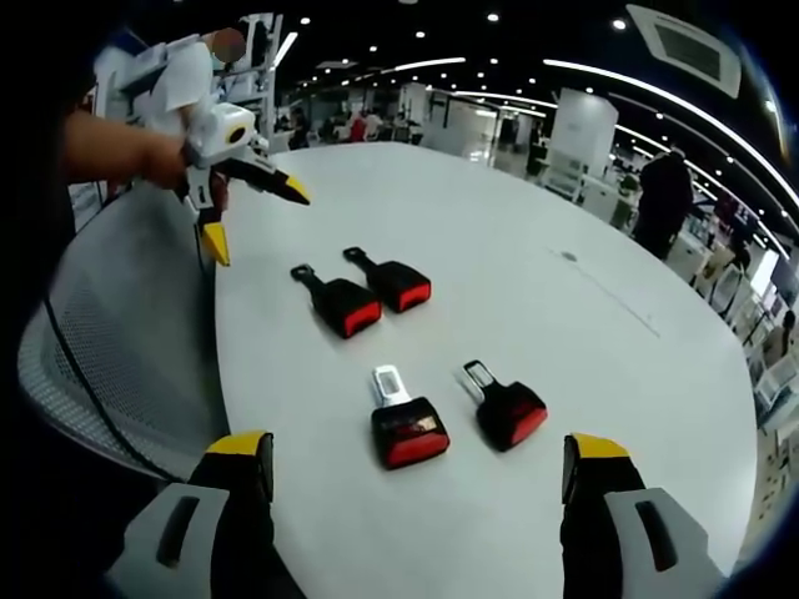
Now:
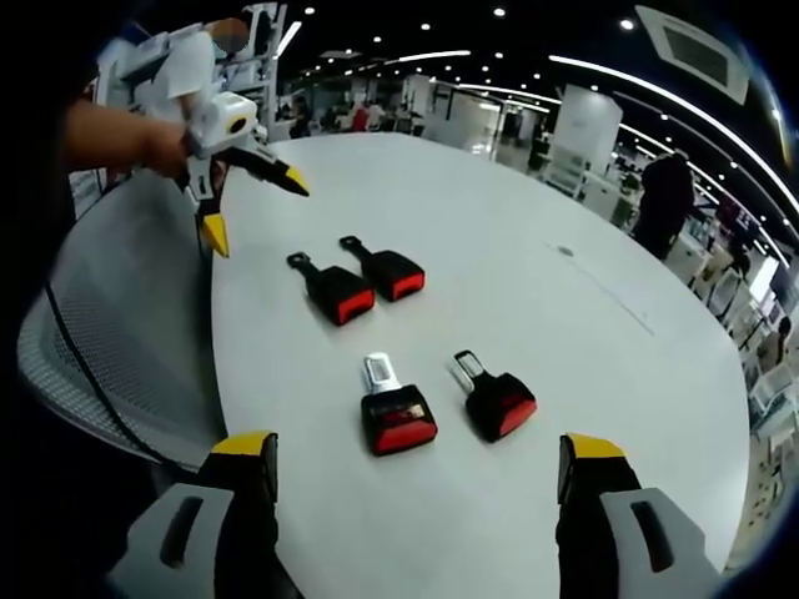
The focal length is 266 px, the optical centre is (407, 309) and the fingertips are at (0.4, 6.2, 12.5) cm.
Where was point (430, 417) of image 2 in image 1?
[441, 429]
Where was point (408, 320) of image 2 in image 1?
[415, 331]
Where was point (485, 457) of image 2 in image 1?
[496, 466]
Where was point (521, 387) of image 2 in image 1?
[531, 395]
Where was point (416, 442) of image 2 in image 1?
[428, 454]
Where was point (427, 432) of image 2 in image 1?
[439, 444]
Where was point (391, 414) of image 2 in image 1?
[403, 427]
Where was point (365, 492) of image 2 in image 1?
[376, 505]
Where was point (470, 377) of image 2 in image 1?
[480, 387]
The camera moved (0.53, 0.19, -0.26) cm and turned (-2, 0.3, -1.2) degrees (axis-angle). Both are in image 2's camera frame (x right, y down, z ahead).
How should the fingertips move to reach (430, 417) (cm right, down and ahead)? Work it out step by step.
Match in image 1: (441, 429)
Lens distortion: small
With the camera's turn undone = (441, 429) rotated by (2, -0.3, 1.2) degrees = (437, 419)
Shift in x = 437 - 430 = 7 px, too small to triangulate
Depth by eye ~ 18.7 cm
Right of the camera ~ 1.7 cm
Down from the camera ~ 8.1 cm
Offset = (right, down, depth) - fingertips = (1.7, 8.1, 18.7) - (0.4, 6.2, 12.5) = (1.3, 1.9, 6.2) cm
Is that point where the fingertips would close? no
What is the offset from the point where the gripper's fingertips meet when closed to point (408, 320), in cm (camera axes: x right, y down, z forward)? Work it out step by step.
Match in image 1: (415, 331)
Lens distortion: small
With the camera's turn undone = (415, 331) rotated by (2, -0.3, 1.2) degrees = (413, 322)
Shift in x = 413 - 408 = 5 px, too small to triangulate
Depth by eye ~ 29.6 cm
Right of the camera = (x - centre x) * depth / focal length = (408 - 407) * 29.6 / 266 = 0.1 cm
Down from the camera = (y - centre y) * depth / focal length = (320 - 309) * 29.6 / 266 = 1.2 cm
Offset = (right, down, depth) - fingertips = (0.1, 1.2, 29.6) - (0.4, 6.2, 12.5) = (-0.3, -5.0, 17.1) cm
Is that point where the fingertips would close? no
